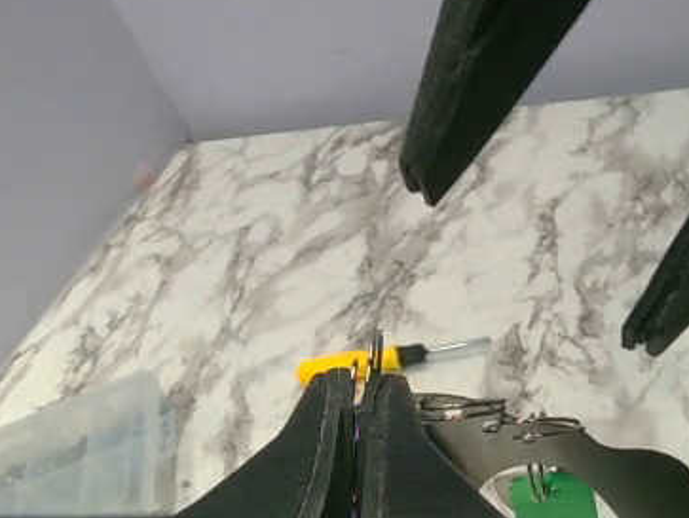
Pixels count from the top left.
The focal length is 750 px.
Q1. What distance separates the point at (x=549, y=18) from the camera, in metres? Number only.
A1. 0.149

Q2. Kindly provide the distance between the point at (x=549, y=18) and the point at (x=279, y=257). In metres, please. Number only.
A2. 0.565

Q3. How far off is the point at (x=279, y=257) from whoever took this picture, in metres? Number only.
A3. 0.703

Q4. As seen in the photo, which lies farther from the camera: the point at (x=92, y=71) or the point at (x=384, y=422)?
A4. point at (x=92, y=71)

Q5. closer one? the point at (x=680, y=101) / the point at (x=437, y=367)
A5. point at (x=437, y=367)

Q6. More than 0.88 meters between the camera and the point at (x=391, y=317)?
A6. No

